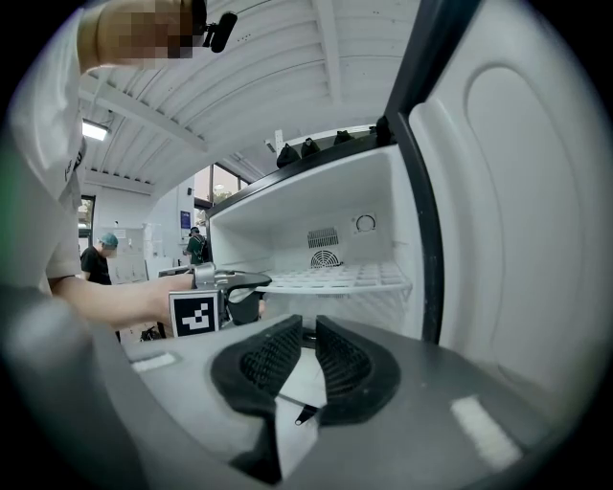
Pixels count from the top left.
Nearer to camera: the spot at 364,145, or the spot at 434,185?
Answer: The spot at 434,185 is closer to the camera.
What is the distance between the camera and the spot at 373,297?
Answer: Roughly 13.3 in from the viewpoint.
Distance from camera to the spot at 296,308: does it exceed 11 in?
Answer: yep
Give me the depth of the spot at 363,332.
Answer: Close to 2.9 in.
